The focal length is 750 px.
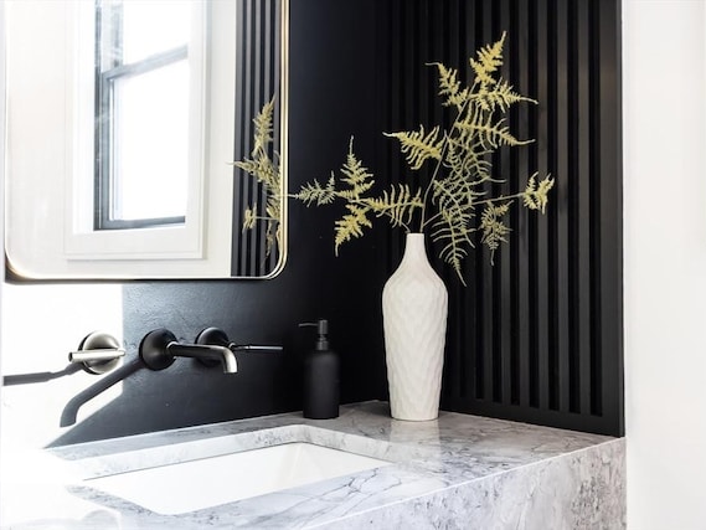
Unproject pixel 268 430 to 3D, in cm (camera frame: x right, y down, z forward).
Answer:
(-15, 30, 137)

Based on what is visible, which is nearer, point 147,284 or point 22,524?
point 22,524

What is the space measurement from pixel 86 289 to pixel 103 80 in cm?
35

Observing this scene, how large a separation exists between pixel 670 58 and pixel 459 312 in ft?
2.04

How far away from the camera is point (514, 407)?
1.47 m

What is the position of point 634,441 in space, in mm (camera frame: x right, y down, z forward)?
(496, 310, 1327)

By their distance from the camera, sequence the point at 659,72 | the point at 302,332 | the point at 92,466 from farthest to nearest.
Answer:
the point at 302,332 → the point at 659,72 → the point at 92,466

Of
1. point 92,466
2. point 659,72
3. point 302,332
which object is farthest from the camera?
point 302,332

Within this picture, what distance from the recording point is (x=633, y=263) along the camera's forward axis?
134 cm

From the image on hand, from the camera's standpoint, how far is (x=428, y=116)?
1.65m

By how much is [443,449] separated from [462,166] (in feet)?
1.95

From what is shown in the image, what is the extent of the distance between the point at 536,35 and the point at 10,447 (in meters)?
1.18

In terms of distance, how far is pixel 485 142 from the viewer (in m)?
1.53

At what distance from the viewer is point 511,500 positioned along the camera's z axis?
3.52ft

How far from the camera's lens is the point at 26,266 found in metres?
1.15

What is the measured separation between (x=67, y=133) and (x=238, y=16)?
43 cm

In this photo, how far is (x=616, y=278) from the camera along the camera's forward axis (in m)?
1.34

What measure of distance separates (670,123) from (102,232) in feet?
3.21

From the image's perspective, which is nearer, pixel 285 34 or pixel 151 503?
pixel 151 503

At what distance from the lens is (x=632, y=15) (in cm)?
135

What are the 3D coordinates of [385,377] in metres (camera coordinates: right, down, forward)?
(0.07, 0.26, 1.71)

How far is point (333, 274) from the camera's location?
1623mm
